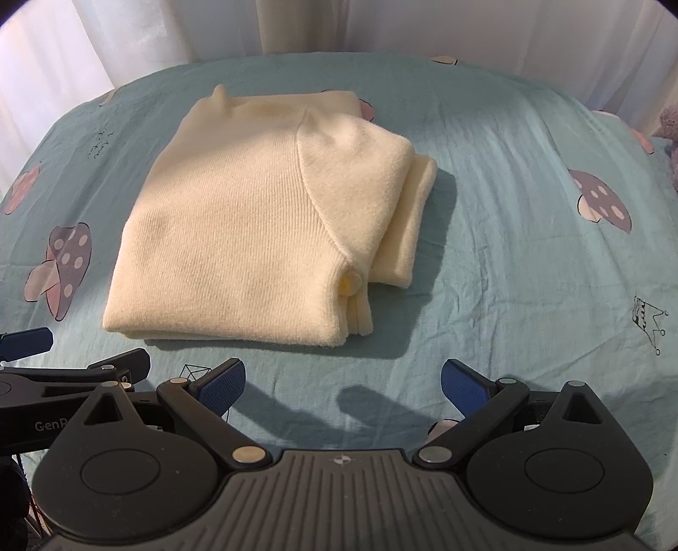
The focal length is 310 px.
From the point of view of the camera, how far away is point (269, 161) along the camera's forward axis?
0.23 m

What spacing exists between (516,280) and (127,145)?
1.638 feet

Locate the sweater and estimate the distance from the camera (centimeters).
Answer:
[254,229], 20.7 centimeters

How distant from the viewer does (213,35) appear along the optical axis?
41.4cm

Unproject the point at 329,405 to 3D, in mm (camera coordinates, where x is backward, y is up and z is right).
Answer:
(-195, -78, -7)

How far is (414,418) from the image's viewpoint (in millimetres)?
187

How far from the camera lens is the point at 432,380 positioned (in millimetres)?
198

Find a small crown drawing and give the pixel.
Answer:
(648, 321)

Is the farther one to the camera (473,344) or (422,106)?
(422,106)

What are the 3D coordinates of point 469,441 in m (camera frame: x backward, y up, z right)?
(-0.060, -0.035, 0.029)

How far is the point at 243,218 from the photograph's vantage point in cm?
20.9

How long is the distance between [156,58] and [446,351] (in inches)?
28.02

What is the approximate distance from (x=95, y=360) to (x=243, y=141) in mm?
235

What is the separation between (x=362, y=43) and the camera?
1.497 ft

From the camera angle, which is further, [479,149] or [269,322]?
[479,149]

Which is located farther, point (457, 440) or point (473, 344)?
point (473, 344)

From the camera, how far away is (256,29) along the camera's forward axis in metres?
0.41

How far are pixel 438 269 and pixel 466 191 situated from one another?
9.0cm

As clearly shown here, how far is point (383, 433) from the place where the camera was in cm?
18.5
